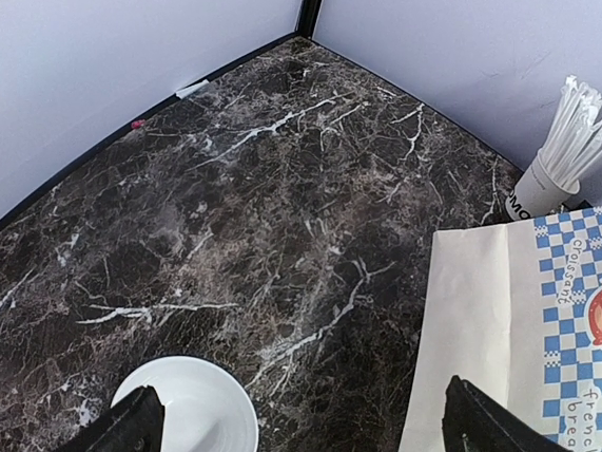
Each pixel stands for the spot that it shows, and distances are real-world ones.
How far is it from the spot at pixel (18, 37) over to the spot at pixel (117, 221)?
238 millimetres.
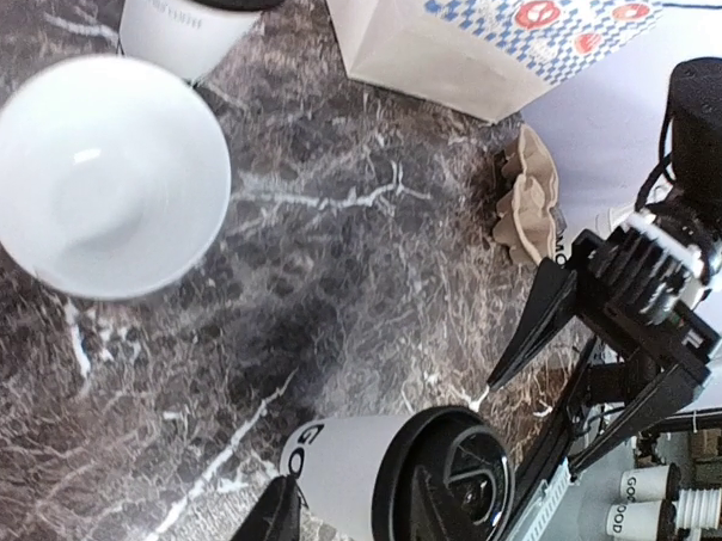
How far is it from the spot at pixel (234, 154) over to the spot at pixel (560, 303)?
223 millimetres.
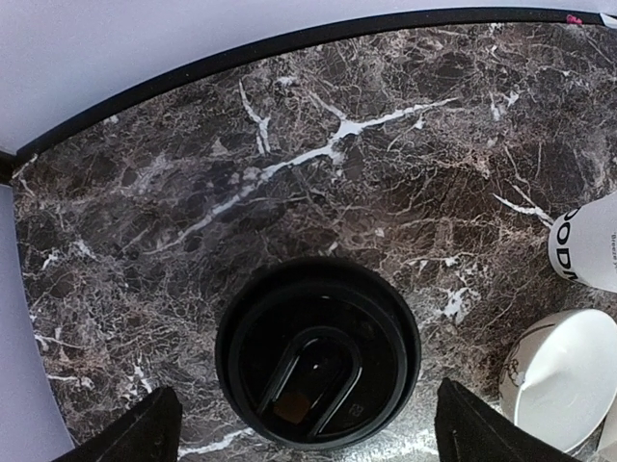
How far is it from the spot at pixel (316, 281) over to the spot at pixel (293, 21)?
244 millimetres.
